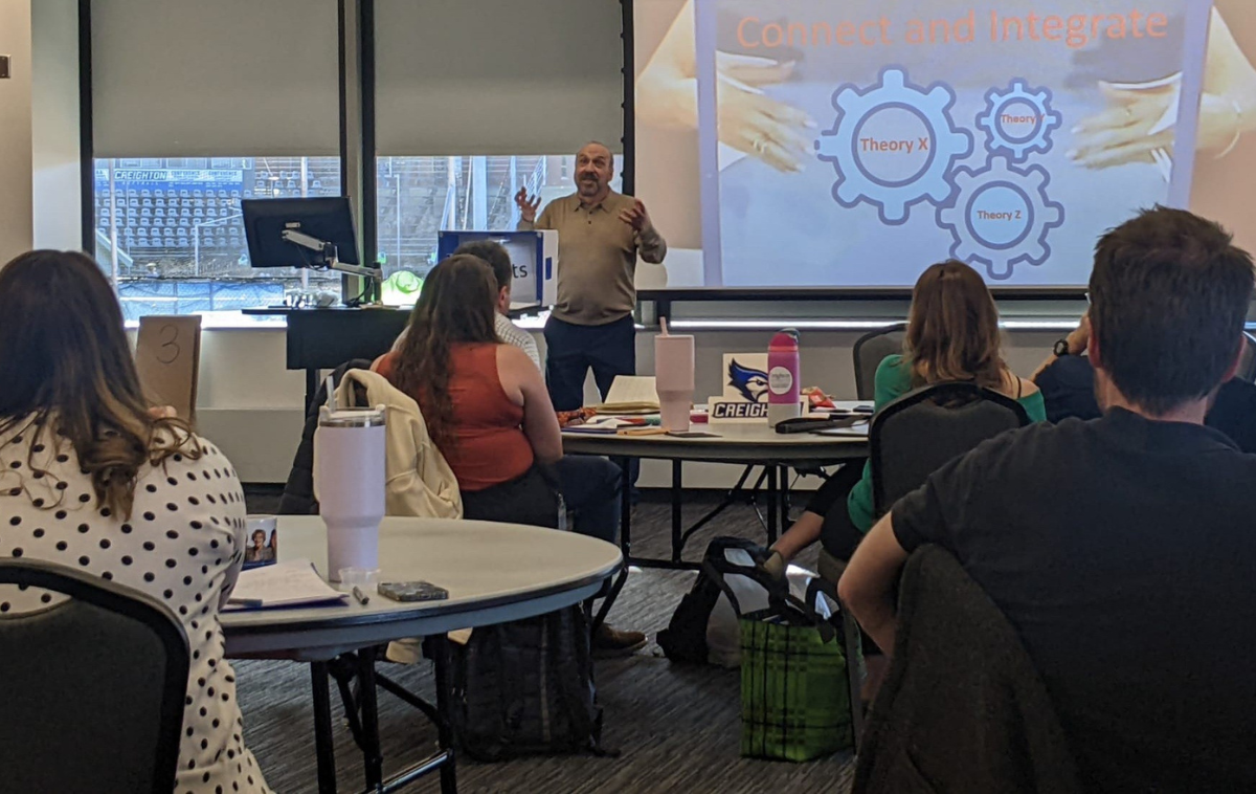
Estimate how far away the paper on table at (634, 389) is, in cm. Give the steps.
Edge pixels: (604, 401), (658, 402)
Real size: about 16.5 cm
Size in the image = sqrt((658 - 604)^2 + (402 - 401)^2) = 54 px
Focal length: about 1260 px
Distance = focal length * real size / size in the image = 1260 * 16.5 / 54 = 385.0 cm
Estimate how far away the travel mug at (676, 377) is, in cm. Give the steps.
Edge pixels: (674, 335), (674, 433)
Real size: about 24.7 cm
Size in the image = 433 - 335 = 98 px
Distance = focal length * real size / size in the image = 1260 * 24.7 / 98 = 317.6 cm
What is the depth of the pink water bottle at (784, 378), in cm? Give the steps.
Edge pixels: (783, 329), (783, 421)
Real size: about 23.8 cm
Size in the image = 421 - 329 = 92 px
Distance = focal length * real size / size in the image = 1260 * 23.8 / 92 = 326.0 cm
